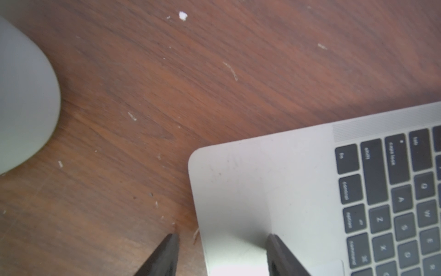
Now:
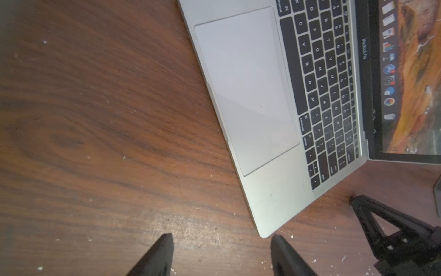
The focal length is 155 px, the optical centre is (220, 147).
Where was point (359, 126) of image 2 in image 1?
out of view
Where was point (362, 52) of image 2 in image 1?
out of view
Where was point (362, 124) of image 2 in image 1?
out of view
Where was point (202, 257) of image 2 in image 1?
out of view
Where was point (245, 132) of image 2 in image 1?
out of view
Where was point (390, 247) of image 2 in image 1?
out of view
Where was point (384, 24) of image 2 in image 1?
out of view
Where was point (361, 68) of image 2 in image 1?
out of view
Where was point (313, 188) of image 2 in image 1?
out of view
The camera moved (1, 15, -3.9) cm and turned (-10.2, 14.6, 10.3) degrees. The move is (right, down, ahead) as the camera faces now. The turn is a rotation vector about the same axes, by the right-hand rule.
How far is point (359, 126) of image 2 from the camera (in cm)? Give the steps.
Match in image 1: out of view, so can't triangulate
Depth by eye: about 24.8 cm
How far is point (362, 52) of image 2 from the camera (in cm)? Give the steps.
Match in image 1: out of view, so can't triangulate
Depth by eye: about 21.4 cm
